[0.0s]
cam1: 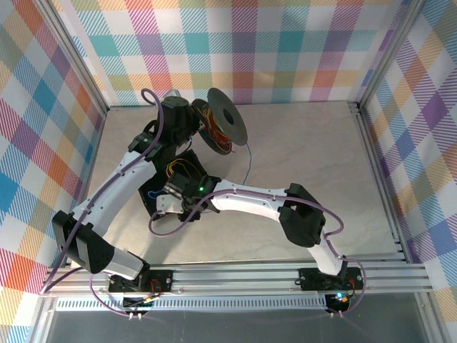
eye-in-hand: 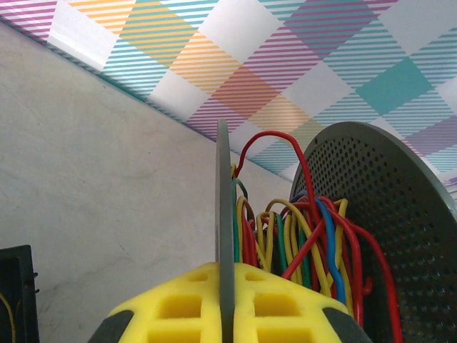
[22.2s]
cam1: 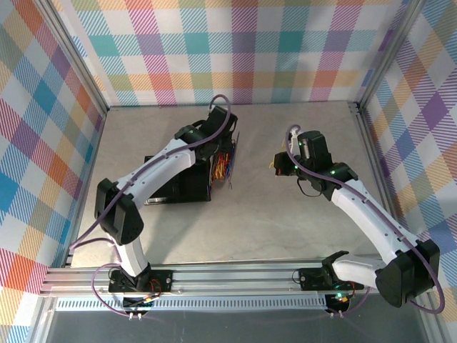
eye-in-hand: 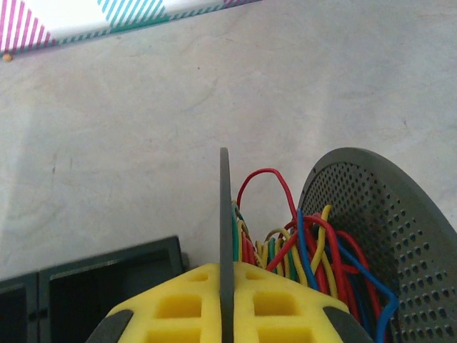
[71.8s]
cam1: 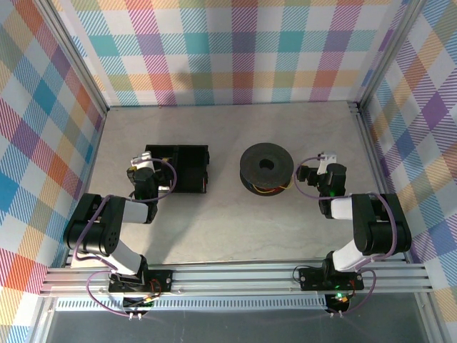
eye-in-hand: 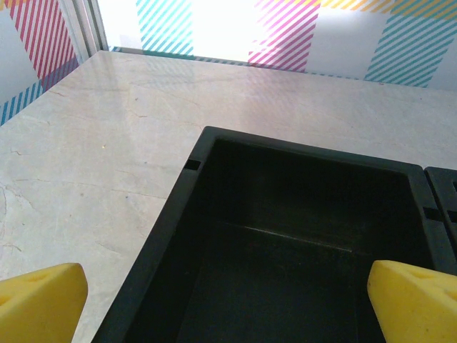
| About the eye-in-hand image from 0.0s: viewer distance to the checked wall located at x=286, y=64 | 0.444m |
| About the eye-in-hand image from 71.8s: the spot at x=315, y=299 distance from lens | 0.168m |
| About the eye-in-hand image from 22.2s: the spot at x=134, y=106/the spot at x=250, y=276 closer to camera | the spot at x=250, y=276 |
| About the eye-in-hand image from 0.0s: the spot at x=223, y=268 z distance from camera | 0.068m |
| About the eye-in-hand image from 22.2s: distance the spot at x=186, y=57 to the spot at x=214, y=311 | 0.376m |
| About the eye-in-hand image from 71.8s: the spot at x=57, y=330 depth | 0.079m |
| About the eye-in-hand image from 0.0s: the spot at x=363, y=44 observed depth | 0.405m |
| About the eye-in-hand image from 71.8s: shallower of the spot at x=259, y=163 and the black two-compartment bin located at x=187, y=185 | the black two-compartment bin located at x=187, y=185 |
